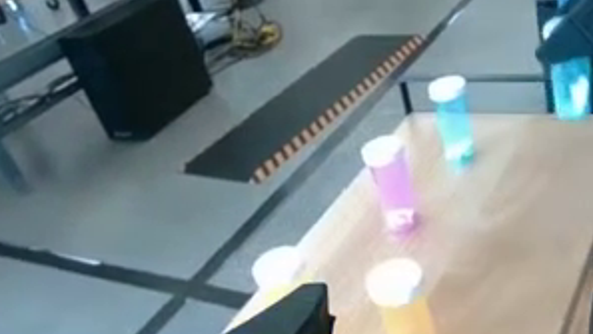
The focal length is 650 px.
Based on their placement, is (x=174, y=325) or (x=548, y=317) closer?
(x=548, y=317)

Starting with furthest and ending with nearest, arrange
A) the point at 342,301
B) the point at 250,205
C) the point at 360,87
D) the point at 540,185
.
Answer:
the point at 360,87 → the point at 250,205 → the point at 540,185 → the point at 342,301

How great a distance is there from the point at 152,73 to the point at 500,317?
330.3 cm

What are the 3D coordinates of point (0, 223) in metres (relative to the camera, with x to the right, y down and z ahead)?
(-1.288, 0.256, 3.126)

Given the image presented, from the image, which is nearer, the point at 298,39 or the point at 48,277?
the point at 48,277

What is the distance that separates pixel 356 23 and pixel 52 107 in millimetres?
1837

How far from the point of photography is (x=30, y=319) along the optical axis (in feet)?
7.808

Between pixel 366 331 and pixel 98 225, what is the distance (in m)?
2.616

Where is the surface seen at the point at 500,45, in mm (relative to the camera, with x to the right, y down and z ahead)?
(1018, -613, 3152)

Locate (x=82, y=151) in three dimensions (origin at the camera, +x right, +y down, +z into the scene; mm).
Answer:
(-1075, -75, 3580)

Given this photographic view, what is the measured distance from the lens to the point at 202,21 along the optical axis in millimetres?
4357

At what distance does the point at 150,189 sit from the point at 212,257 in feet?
2.378

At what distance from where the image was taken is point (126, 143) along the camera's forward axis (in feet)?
11.454

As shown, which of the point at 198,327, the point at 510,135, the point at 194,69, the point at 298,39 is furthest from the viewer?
the point at 298,39

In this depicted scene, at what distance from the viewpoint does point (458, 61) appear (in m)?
3.136

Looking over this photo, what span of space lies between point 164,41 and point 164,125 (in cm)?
42.9

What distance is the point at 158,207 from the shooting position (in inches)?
110.78

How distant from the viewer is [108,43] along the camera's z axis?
3.294 metres

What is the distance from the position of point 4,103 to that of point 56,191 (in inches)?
29.23

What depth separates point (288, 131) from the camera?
3050 millimetres

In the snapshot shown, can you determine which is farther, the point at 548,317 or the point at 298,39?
the point at 298,39

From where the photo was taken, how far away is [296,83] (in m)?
3.529

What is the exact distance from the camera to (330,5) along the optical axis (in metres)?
4.527
